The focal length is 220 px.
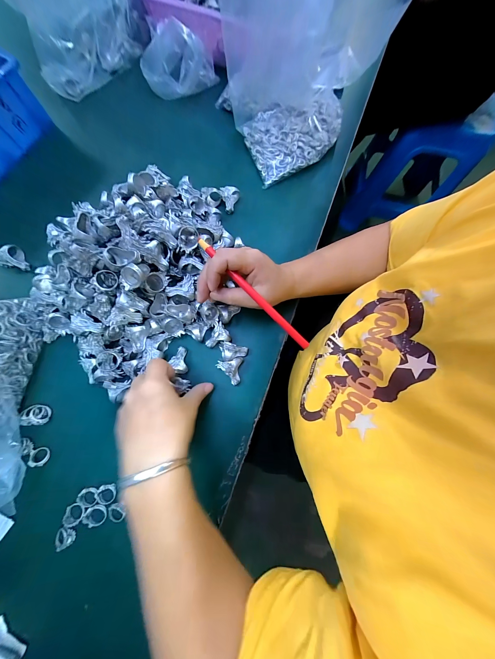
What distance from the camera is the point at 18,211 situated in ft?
1.285

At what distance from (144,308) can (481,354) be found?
318 mm

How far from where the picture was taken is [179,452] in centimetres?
19.2

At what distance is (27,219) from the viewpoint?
0.399m

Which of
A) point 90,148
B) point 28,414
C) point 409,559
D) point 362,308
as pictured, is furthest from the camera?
point 90,148

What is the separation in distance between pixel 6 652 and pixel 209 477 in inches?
10.32

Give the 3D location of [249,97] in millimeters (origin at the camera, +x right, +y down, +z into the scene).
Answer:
(4, -382, 364)

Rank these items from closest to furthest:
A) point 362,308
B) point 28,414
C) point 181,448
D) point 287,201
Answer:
point 181,448 → point 362,308 → point 28,414 → point 287,201

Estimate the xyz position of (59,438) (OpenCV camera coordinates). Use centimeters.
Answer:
(-25.0, 14.5, 29.3)

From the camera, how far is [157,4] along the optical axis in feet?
1.199

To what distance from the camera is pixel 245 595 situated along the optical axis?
6.81 inches

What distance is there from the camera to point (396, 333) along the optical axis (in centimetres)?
19.7

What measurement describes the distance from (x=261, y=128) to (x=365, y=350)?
39.4cm

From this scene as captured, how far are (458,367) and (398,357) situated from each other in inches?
1.69

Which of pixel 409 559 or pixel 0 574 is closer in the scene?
pixel 409 559

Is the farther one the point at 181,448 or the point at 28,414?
the point at 28,414

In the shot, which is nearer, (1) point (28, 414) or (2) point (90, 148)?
(1) point (28, 414)

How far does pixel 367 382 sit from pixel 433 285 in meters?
0.094

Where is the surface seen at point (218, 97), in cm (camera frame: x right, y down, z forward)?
(-5.1, -41.6, 39.7)

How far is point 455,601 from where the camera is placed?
8.5 centimetres

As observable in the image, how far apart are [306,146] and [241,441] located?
0.462 meters

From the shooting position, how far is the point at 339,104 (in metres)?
0.352

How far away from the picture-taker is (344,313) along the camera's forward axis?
257 mm
